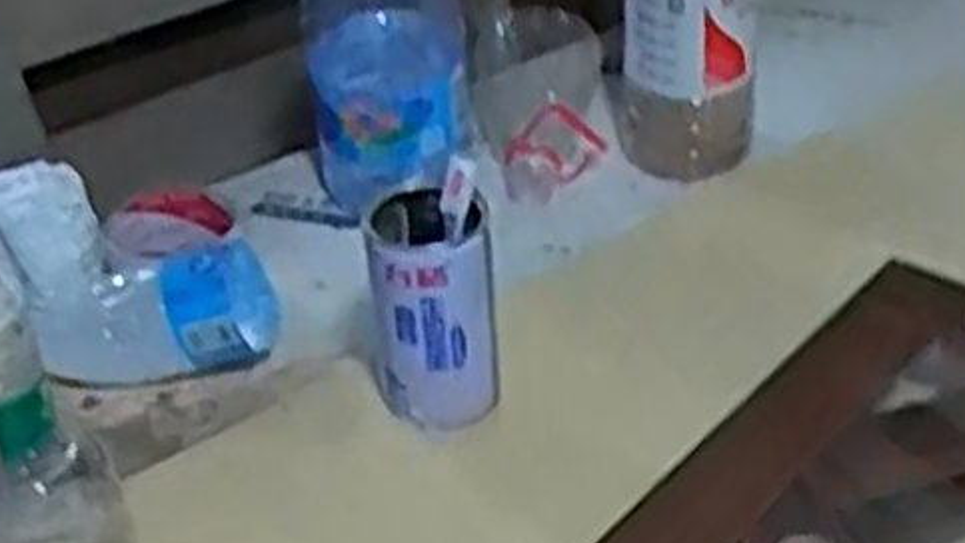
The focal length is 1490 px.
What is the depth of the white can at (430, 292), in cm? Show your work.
Opposite edges: (423, 187), (442, 431)
Real span ≈ 12.6 cm
Span in the image = √((442 − 423)² + (431 − 187)²) = 245 px
Depth = focal length × real span ÷ span in the image = 1490 × 12.6 ÷ 245 = 76.6 cm
